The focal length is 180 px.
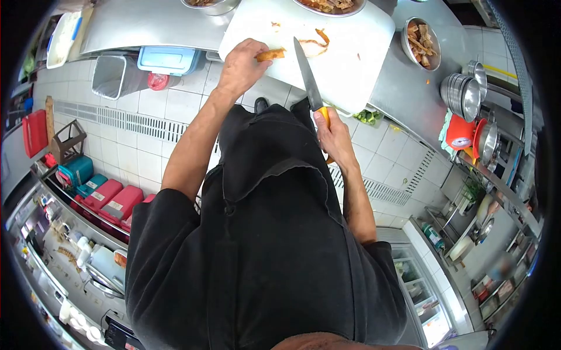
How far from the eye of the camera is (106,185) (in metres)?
1.497

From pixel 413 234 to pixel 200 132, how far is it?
9.041 feet

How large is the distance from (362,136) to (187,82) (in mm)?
1452

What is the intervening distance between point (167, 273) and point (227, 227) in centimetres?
9.4

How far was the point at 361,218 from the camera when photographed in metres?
0.359

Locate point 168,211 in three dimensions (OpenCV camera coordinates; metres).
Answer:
(-0.167, 0.059, 0.240)

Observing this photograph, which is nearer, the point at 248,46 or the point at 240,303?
the point at 240,303

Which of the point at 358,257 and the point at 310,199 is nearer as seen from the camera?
the point at 358,257

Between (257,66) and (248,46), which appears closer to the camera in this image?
(248,46)

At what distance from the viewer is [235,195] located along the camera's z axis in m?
0.262

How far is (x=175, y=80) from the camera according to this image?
3.417 ft

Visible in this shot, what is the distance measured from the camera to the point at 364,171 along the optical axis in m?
1.572

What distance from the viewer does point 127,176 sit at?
1.462m

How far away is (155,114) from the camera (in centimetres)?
120.0

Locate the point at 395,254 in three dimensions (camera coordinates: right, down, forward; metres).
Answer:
(1.786, 1.201, 2.030)

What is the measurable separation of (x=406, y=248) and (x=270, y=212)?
2.534m

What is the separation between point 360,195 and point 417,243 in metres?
2.420

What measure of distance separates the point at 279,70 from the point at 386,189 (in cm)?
183.2

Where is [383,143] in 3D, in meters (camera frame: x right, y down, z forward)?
(0.977, -0.277, 1.397)

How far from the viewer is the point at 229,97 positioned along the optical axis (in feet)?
1.018

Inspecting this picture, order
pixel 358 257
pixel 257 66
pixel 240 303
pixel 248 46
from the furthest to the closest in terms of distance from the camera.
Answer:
pixel 257 66 → pixel 248 46 → pixel 358 257 → pixel 240 303

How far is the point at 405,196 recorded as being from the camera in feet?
5.902

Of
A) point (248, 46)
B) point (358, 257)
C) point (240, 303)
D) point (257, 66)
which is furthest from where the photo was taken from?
point (257, 66)
